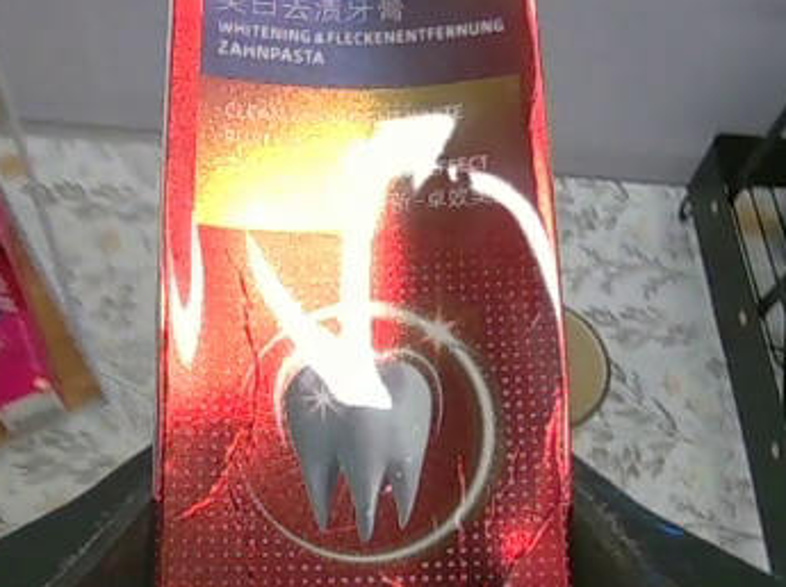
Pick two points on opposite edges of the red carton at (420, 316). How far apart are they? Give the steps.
Real size ≈ 5.2 cm
Edge pixels: (165, 316), (561, 316)
Size in the image = 561 - 165 = 396 px
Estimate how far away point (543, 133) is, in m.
0.13
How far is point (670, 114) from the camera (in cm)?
66.9
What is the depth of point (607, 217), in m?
0.69
